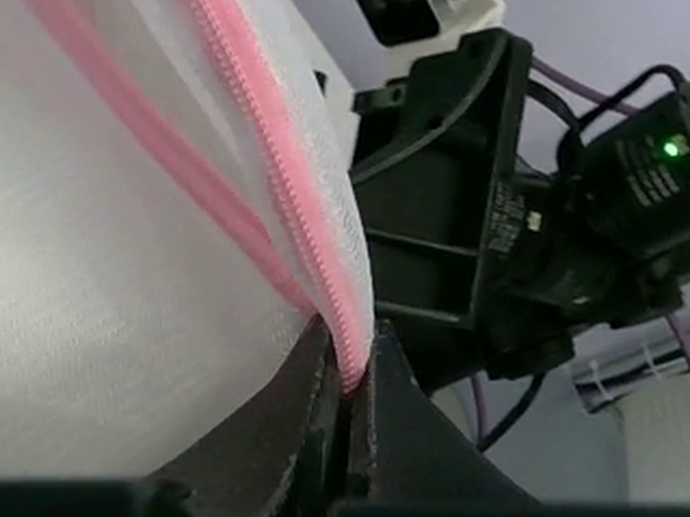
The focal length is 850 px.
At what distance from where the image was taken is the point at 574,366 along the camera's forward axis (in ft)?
2.783

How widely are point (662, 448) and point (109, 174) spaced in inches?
29.41

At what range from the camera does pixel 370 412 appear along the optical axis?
0.098m

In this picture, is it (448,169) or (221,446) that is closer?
(221,446)

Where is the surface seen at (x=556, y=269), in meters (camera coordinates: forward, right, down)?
(0.359, 0.091, 0.004)

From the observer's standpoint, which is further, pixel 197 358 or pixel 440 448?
pixel 197 358

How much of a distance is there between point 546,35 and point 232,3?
0.642m

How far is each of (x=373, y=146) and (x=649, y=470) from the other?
1.934 feet

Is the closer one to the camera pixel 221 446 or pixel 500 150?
pixel 221 446

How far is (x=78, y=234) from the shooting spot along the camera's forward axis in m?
0.180

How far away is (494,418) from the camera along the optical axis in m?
0.658

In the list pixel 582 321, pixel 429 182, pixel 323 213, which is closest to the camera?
pixel 323 213

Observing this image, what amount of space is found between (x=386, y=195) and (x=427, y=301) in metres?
0.037

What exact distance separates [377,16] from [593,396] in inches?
23.09

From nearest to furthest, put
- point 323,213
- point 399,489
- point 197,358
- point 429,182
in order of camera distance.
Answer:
point 399,489 < point 323,213 < point 197,358 < point 429,182

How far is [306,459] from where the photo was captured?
0.086 m

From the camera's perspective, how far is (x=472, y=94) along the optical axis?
0.275 m

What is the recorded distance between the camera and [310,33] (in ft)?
2.371

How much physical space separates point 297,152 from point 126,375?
0.259 feet

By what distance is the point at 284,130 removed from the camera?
4.82 inches

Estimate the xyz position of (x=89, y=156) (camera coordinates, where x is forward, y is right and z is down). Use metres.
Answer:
(0.183, -0.054, -0.022)

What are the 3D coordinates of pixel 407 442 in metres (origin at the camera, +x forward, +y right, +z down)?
(0.089, 0.007, 0.019)

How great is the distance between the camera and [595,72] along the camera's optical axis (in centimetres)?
72.0
